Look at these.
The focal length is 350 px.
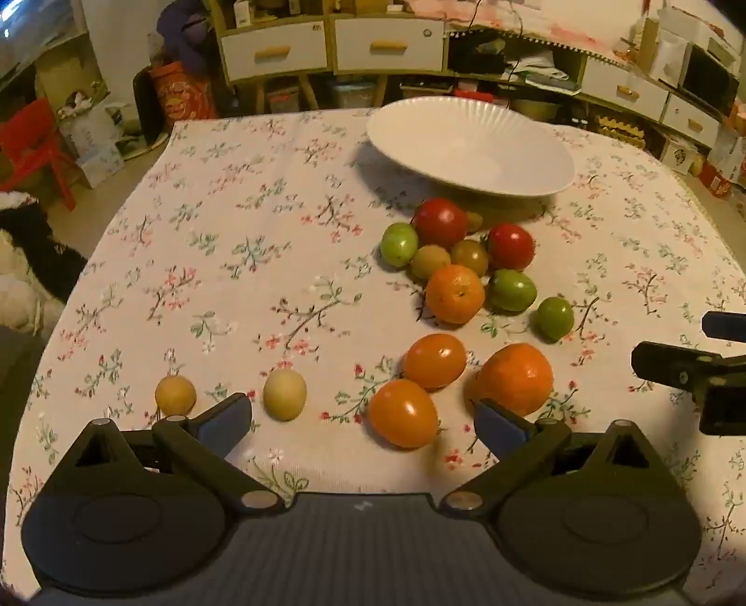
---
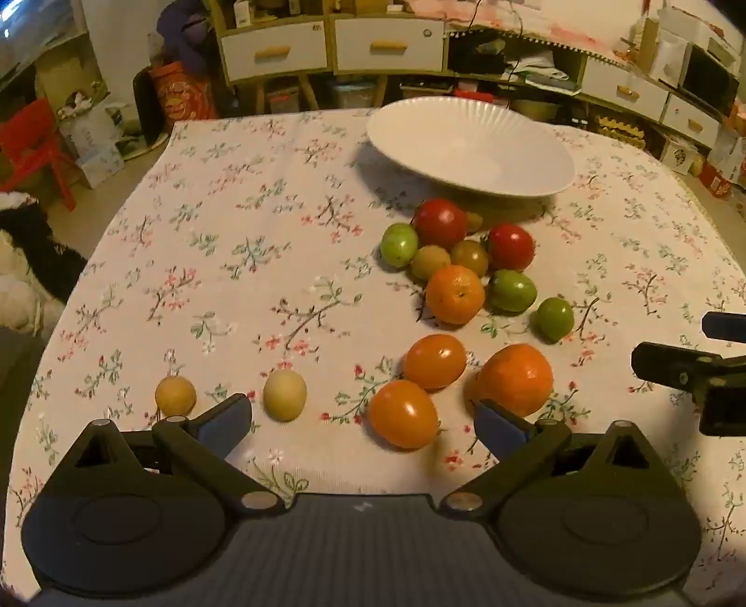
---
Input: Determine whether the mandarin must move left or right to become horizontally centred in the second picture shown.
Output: Left
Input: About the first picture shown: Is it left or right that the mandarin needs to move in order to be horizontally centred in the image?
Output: Left
